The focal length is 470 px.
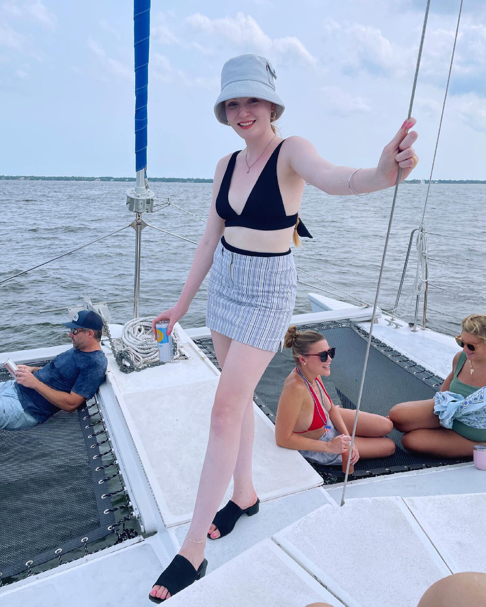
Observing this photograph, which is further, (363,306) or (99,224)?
(99,224)

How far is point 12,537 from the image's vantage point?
186 centimetres

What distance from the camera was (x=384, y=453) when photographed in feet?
7.94

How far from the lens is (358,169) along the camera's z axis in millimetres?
1189

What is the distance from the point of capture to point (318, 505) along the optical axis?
188cm

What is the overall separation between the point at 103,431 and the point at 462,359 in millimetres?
2003

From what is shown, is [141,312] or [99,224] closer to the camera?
[141,312]

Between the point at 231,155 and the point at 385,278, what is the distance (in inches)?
403

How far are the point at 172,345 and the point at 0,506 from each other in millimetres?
1391

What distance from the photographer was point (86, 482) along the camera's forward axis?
2150mm

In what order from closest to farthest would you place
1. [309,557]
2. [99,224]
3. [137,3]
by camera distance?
[309,557]
[137,3]
[99,224]

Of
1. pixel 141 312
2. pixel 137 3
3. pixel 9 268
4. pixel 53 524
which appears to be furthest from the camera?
pixel 9 268

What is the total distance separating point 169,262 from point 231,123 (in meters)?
11.5

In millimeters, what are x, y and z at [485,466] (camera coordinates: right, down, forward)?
(1168, 787, 2242)

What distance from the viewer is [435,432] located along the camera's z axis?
2455mm

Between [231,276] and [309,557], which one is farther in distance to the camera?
[231,276]

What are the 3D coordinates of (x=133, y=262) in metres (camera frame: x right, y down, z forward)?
(-3.09, -1.15, 13.19)

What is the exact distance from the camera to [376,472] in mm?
2250

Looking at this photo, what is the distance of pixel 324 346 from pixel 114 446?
1.17 m

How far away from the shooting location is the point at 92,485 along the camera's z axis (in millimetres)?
2123

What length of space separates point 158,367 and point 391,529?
78.2 inches

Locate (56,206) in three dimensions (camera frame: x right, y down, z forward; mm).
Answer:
(-11595, -6055, 28984)

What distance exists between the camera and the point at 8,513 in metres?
1.98
